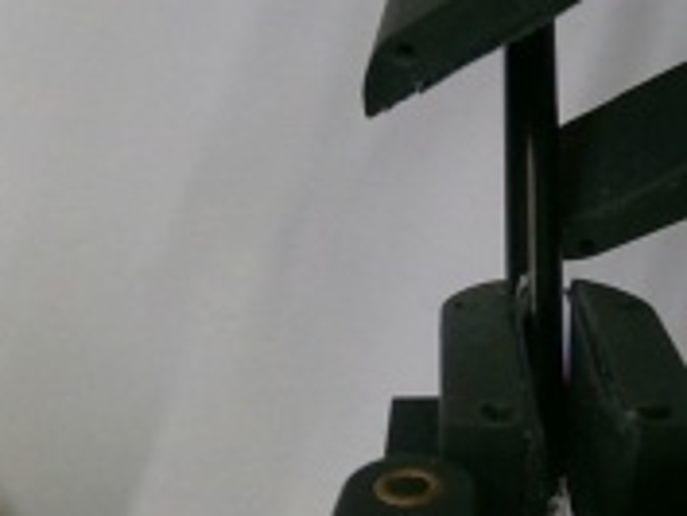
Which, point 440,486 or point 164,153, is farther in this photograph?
point 164,153

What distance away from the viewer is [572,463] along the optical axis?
8.7 centimetres

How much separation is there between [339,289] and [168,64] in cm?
7.8

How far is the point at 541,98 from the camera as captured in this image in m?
0.094

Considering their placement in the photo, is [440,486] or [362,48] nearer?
[440,486]

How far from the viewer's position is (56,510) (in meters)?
0.226

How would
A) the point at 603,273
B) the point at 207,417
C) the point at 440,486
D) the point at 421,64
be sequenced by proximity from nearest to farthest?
the point at 440,486, the point at 421,64, the point at 603,273, the point at 207,417

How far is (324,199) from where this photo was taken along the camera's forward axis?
0.219m

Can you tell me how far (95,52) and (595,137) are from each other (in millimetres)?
172

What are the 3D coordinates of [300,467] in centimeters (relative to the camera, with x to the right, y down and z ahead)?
(-1.0, 5.2, 21.0)

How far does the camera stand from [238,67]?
0.758 feet

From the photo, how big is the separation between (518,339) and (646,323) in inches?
0.59

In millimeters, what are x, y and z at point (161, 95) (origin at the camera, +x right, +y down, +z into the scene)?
(-48, -43, 236)

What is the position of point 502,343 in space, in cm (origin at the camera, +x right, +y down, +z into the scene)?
(1.7, 0.9, 8.6)

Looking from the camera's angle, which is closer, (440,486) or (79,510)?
(440,486)

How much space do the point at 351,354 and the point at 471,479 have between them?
0.461 ft

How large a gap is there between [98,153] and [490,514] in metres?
0.190

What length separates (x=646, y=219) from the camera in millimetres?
98

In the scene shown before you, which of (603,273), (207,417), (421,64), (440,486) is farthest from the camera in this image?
(207,417)

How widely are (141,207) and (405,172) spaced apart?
7.2 cm

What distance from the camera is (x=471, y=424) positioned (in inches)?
2.92

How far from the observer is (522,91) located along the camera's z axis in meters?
0.095

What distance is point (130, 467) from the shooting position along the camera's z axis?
0.223 metres
